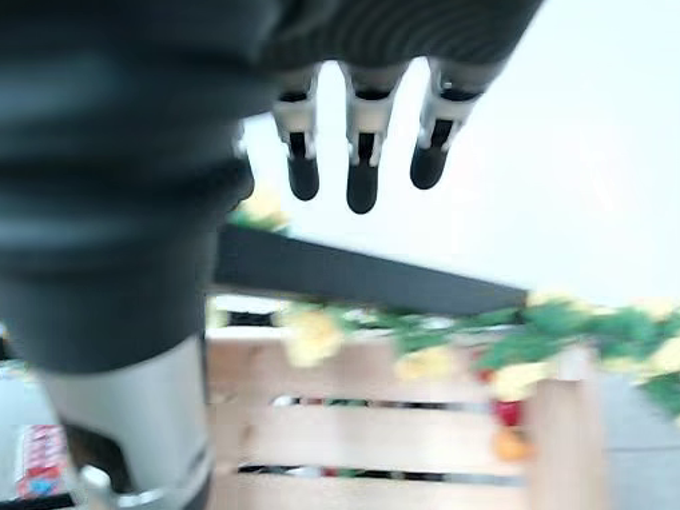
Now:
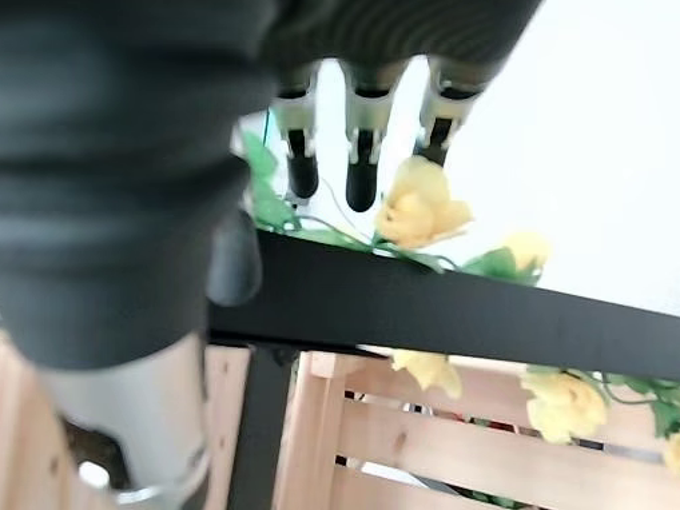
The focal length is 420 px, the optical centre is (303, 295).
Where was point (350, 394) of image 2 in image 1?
hidden
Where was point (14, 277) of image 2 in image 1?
on the gripper
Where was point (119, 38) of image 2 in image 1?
on the gripper
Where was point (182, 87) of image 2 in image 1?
on the gripper
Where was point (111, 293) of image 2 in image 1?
on the gripper
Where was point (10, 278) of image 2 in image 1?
on the gripper
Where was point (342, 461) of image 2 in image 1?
hidden
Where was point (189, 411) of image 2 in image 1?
on the gripper
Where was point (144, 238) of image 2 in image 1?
on the gripper
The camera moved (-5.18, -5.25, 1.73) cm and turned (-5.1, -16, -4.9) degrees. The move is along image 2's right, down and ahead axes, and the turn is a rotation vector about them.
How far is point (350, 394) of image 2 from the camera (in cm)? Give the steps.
Match in image 1: hidden, so can't triangulate
Depth ≈ 52.3 cm
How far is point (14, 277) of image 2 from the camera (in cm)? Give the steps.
Match in image 1: it moves with the camera, so can't triangulate
Depth ≈ 5.2 cm
